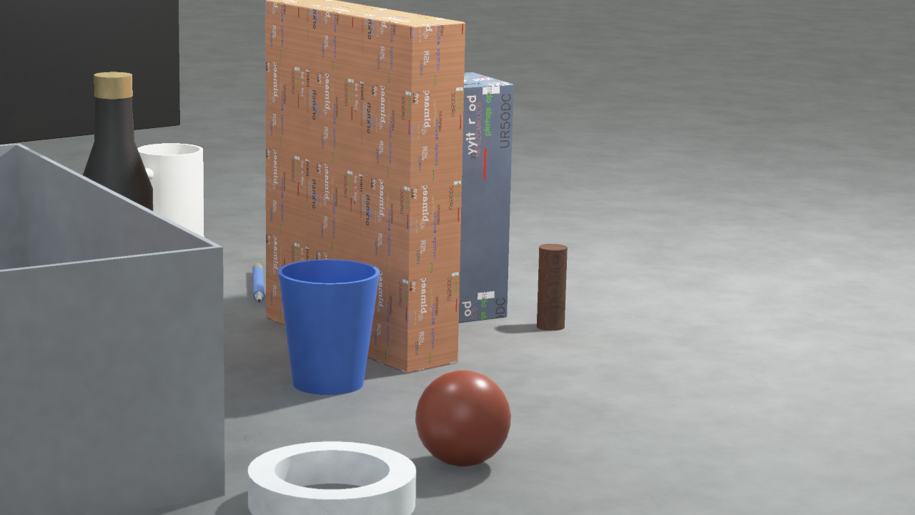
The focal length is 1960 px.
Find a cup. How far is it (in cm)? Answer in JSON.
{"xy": [328, 322], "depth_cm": 150.1}
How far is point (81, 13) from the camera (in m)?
2.066
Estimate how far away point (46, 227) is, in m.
1.551
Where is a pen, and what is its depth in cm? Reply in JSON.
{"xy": [258, 282], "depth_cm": 181.5}
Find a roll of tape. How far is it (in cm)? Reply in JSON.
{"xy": [332, 468], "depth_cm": 133.0}
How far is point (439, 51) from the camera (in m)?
1.536
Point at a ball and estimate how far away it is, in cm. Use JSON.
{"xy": [463, 418], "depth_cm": 133.6}
